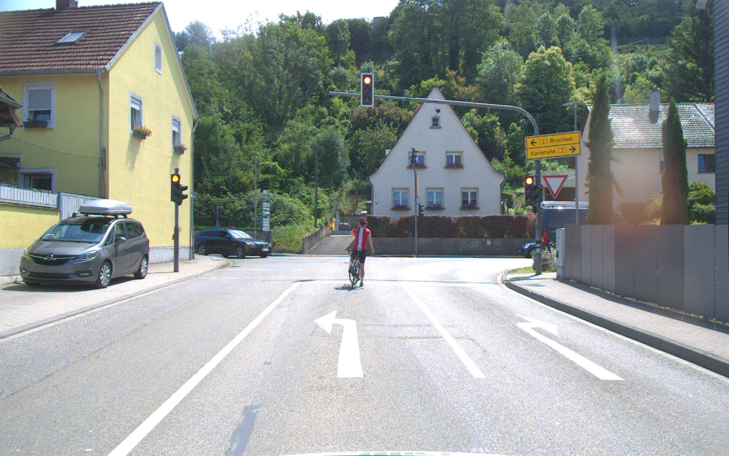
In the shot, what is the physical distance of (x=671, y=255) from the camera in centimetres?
1093

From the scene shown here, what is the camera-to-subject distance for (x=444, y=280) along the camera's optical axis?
1698 cm

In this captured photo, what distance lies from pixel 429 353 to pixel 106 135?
637 inches

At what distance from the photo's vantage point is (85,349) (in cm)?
756

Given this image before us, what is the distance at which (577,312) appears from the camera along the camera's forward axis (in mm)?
11349

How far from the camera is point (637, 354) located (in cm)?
750

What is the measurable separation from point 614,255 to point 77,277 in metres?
11.9

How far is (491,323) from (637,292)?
4.18m

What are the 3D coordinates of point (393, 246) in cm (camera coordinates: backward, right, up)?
(-4068, 151, -141)

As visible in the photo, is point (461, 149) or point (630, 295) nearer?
point (630, 295)

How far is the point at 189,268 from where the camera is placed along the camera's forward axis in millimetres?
21210

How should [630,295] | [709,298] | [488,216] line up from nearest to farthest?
[709,298]
[630,295]
[488,216]

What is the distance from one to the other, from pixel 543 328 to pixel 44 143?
17.7m

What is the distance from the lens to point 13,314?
10.2 m

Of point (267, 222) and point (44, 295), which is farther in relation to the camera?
point (267, 222)

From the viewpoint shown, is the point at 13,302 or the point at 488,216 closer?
the point at 13,302

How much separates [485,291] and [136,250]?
30.4ft

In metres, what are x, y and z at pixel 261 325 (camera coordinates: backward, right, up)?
(-9.10, -1.61, -1.42)

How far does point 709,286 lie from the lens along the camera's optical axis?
9.72 m

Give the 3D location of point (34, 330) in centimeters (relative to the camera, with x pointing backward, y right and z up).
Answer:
(-917, -503, -151)

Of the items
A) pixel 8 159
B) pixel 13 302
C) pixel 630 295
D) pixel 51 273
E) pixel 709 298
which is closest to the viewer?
pixel 709 298

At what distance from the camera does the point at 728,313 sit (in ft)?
30.3

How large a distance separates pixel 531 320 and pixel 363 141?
67551 millimetres
